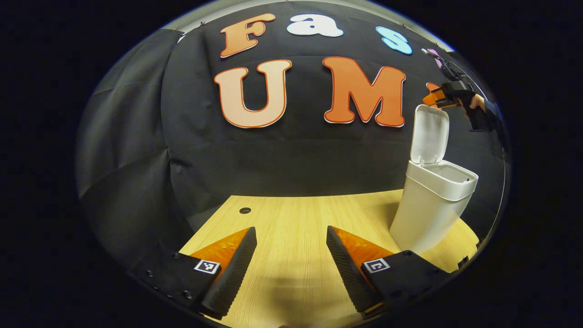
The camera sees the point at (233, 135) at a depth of 54 centimetres.
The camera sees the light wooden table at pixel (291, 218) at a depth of 51 centimetres.
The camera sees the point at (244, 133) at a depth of 53 centimetres.
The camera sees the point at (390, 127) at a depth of 47 centimetres.
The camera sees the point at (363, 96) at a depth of 42 centimetres.
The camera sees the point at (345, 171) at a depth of 56 centimetres.
